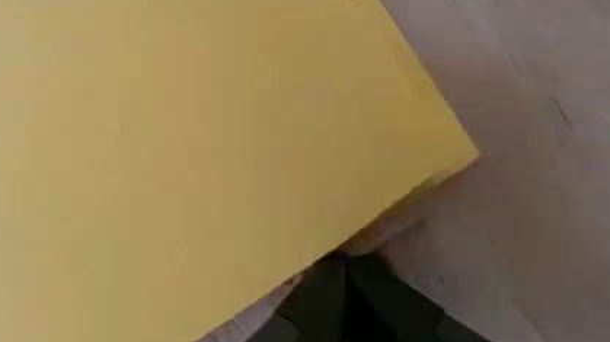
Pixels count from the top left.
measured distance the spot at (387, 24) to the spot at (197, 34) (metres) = 0.041
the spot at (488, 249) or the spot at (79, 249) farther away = spot at (79, 249)
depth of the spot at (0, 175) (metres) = 0.124
